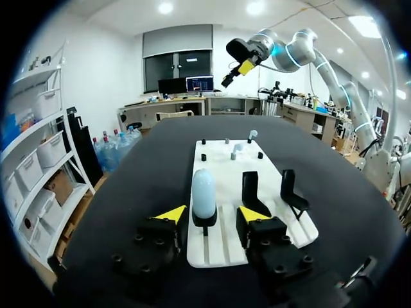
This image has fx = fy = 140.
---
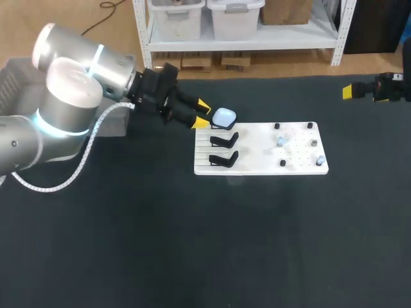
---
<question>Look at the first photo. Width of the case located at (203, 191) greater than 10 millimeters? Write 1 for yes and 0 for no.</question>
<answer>1</answer>
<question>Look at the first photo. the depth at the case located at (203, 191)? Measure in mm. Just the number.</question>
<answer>125</answer>
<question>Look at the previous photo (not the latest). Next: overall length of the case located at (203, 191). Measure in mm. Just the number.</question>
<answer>51</answer>
